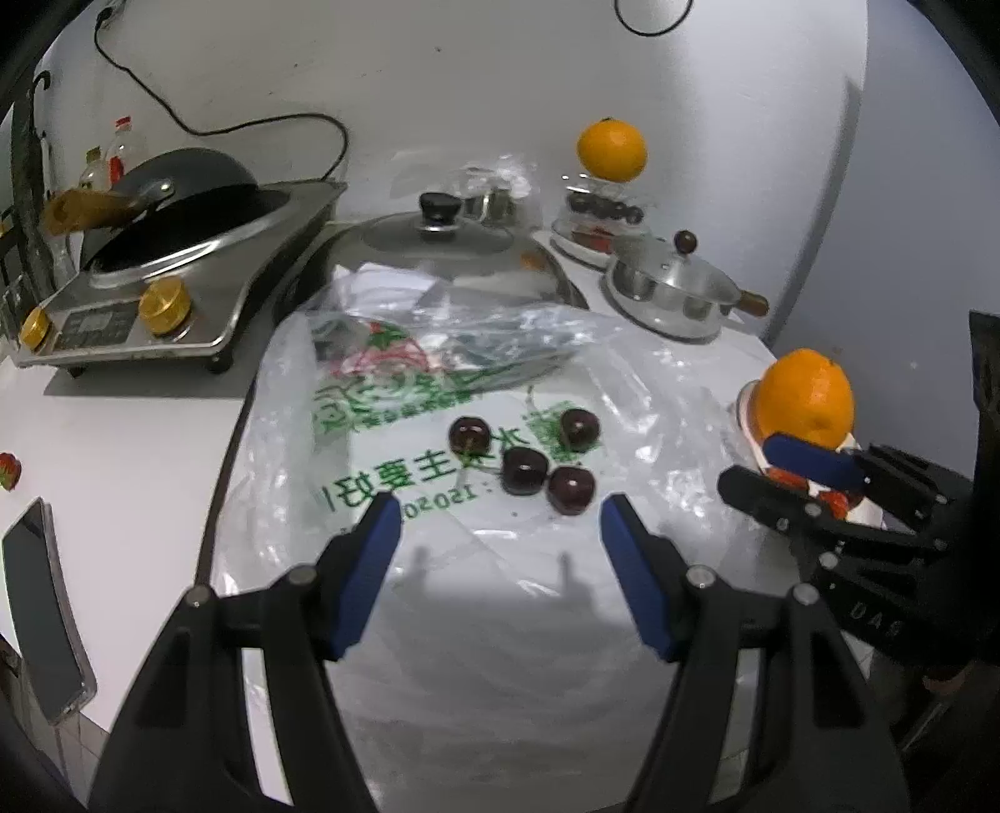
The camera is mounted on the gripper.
Edge to edge, the dark cherry at pixel <525, 467> spans 26 mm.
Checking the orange at pixel <609, 147> against the dark cherry at pixel <525, 467>, the one with less depth is the dark cherry.
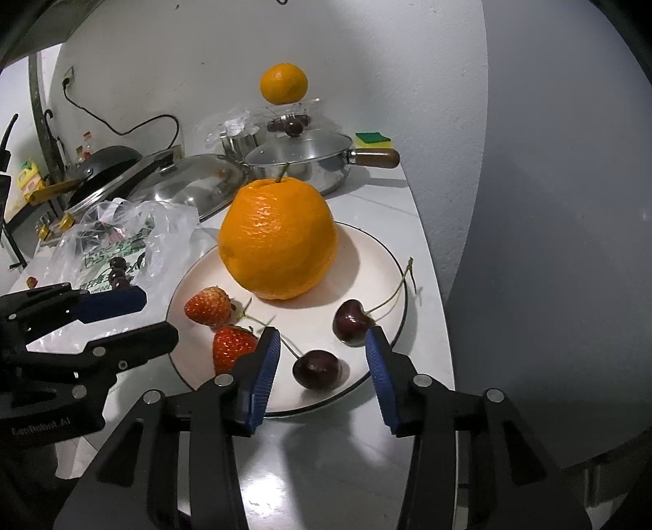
Edge to edge, the orange at pixel <277, 240> spans 83 mm.
Checking the plate against the strawberry at pixel <232, 341>, the one with less depth is the strawberry.
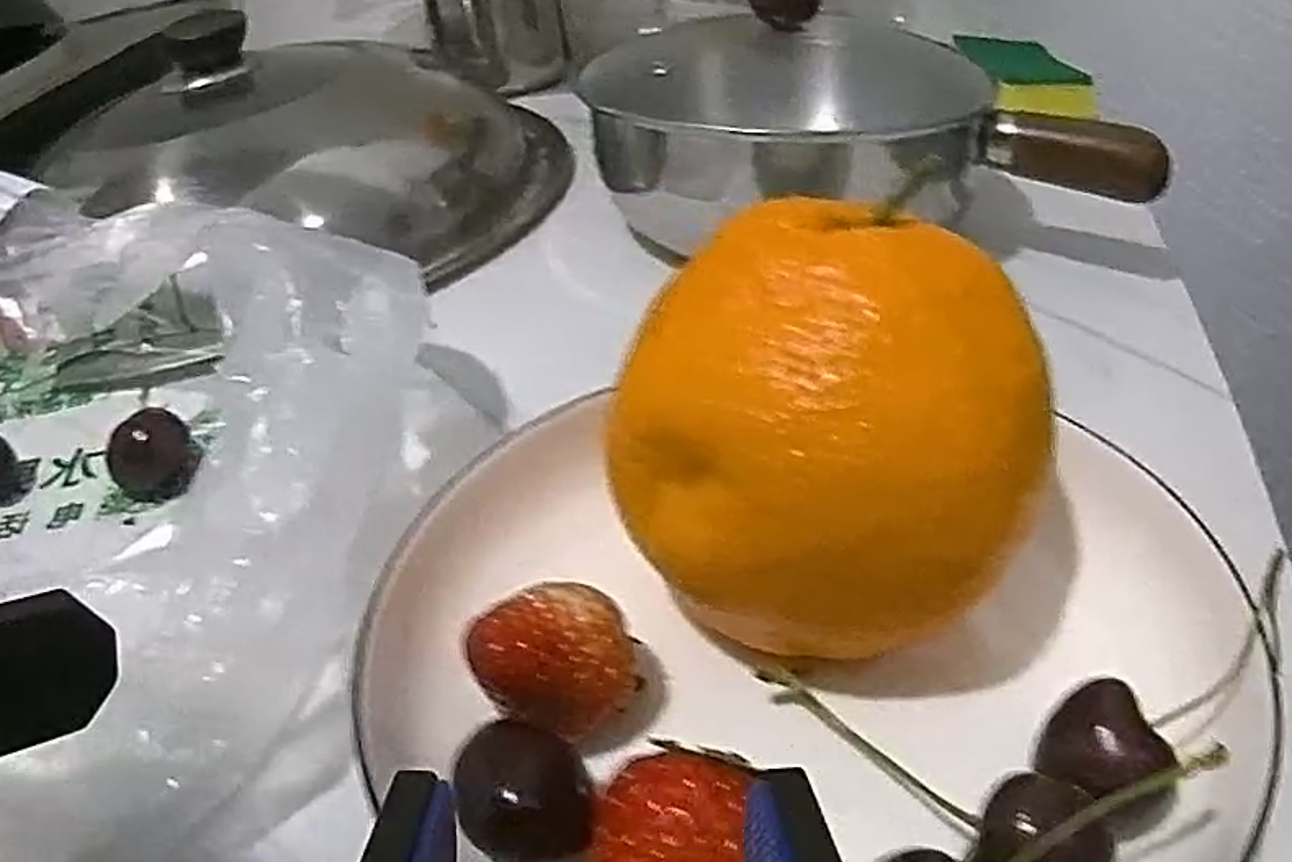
Checking the white plate against the orange at pixel <834, 417>, the one with less depth is the orange.
